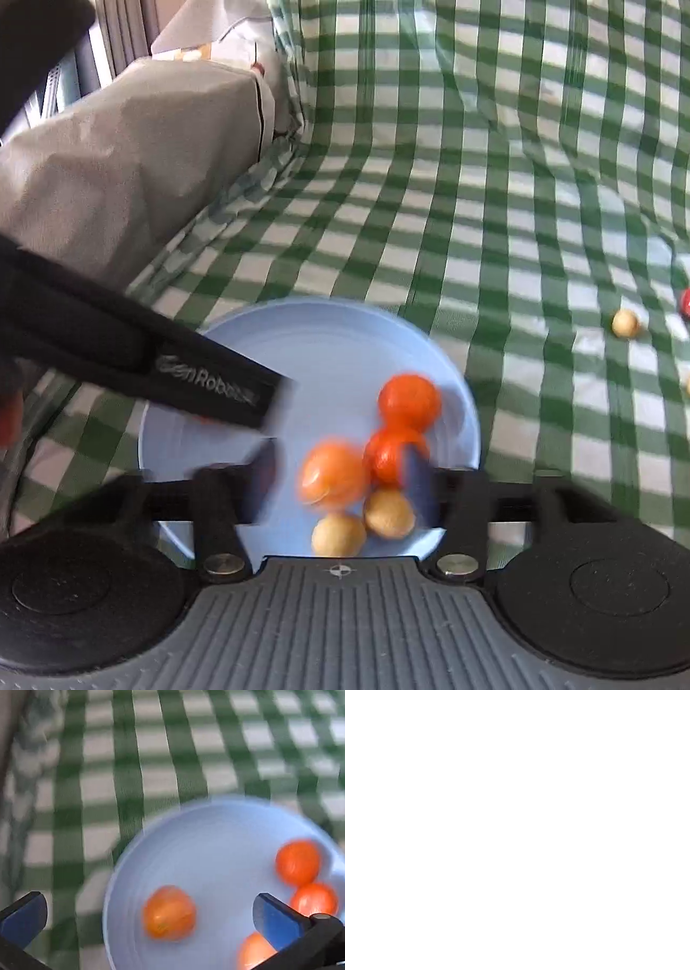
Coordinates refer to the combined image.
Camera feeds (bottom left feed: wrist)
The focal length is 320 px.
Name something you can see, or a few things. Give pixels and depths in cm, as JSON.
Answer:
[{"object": "light blue plate", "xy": [204, 833], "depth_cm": 26.2}]

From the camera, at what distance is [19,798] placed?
0.900 feet

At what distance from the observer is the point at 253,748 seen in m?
0.33

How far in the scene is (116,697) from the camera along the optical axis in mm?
374

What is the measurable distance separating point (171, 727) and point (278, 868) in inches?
7.89

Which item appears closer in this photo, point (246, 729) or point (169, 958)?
point (169, 958)

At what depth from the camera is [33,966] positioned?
0.218ft

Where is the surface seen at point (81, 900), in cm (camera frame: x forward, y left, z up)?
(23.2, 6.9, -5.4)

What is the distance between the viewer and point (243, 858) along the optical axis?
255 mm

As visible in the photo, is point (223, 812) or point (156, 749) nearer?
point (223, 812)

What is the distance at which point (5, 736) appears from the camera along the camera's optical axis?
0.28 meters

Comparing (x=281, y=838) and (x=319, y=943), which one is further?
(x=281, y=838)

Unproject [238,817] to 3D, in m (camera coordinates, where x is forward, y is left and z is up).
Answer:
(0.265, -0.056, 0.010)

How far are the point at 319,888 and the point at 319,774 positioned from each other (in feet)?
0.49

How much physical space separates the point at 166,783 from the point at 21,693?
20.3cm

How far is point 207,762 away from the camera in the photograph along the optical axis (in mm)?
320

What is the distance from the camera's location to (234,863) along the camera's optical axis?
0.25 metres

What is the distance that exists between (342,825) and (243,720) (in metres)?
0.17
